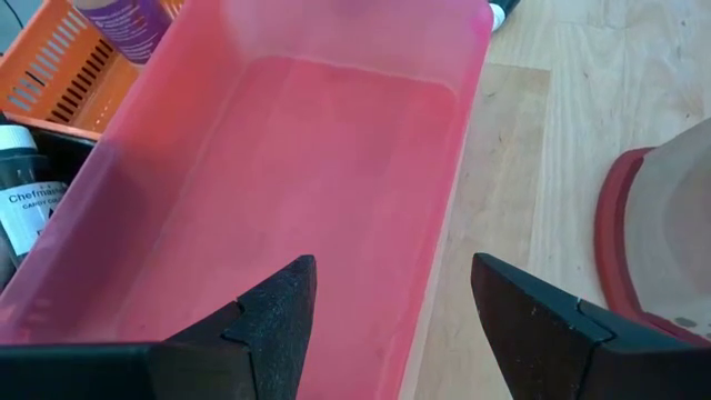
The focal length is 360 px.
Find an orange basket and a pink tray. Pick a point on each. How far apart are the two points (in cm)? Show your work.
Orange basket: at (77, 67), depth ≈ 27.2 cm
Pink tray: at (278, 190), depth ≈ 24.2 cm
Gap in the image plane ≈ 18.7 cm
Depth gap = 27.2 − 24.2 = 3.0 cm
Total distance = √(gap in the image plane² + depth gap²) = √(18.7² + 3.0²) = 18.9 cm
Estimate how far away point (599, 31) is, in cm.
25.8
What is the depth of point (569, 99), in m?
0.24
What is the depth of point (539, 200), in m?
0.22
